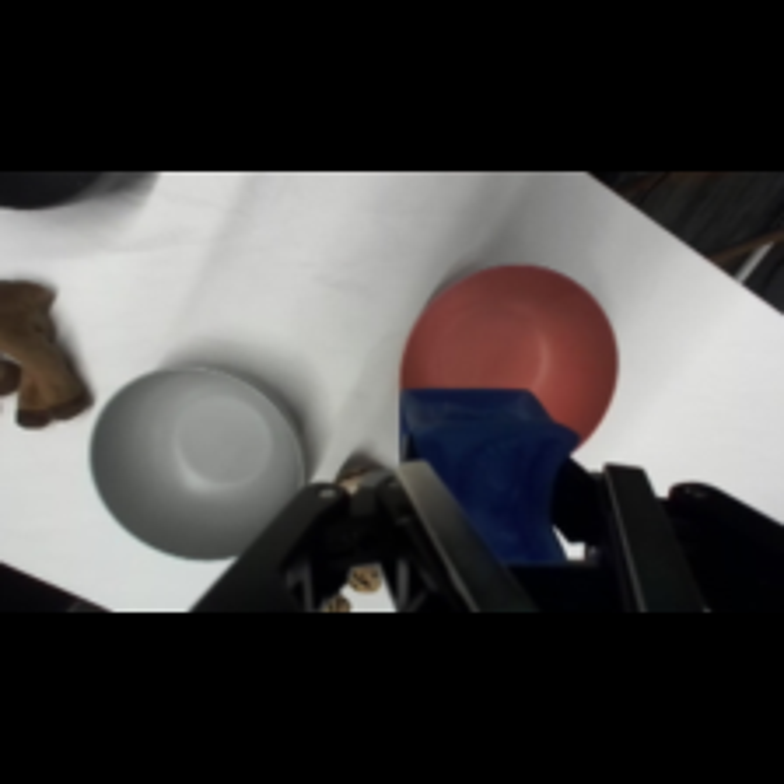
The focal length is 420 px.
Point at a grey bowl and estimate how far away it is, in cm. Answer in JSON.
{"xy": [194, 463], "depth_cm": 40.1}
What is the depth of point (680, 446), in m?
0.418
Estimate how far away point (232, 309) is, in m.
0.374
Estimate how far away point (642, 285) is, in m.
0.378
